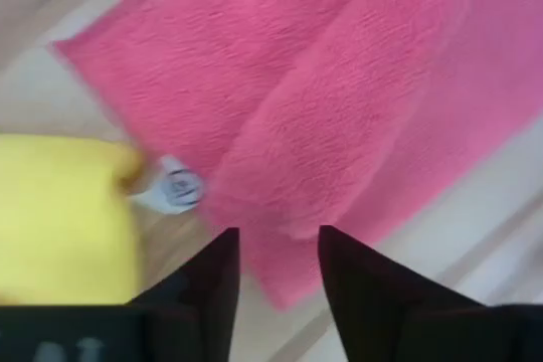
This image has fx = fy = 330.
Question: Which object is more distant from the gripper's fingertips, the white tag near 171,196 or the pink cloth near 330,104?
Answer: pink cloth

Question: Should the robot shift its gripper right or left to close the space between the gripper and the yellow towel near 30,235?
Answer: left

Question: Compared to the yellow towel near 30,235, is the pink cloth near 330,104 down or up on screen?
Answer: up

